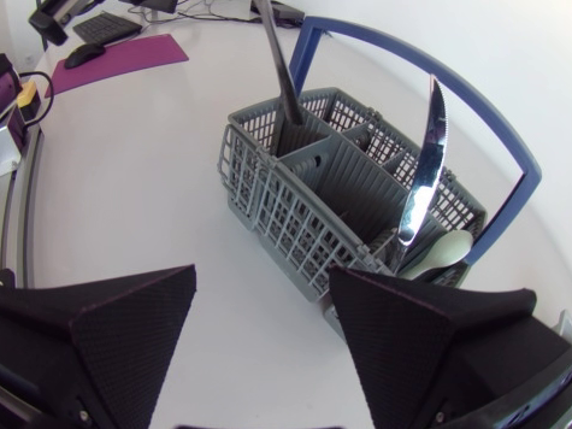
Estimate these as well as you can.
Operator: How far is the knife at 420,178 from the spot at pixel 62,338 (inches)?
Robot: 8 inches
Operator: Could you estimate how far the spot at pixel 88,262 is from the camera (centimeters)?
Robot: 23 centimeters
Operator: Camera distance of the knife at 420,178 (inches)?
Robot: 7 inches
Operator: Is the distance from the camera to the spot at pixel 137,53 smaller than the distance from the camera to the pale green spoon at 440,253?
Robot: no
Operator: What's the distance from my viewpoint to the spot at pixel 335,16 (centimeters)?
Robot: 77 centimeters
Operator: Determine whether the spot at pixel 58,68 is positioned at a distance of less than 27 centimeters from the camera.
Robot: no
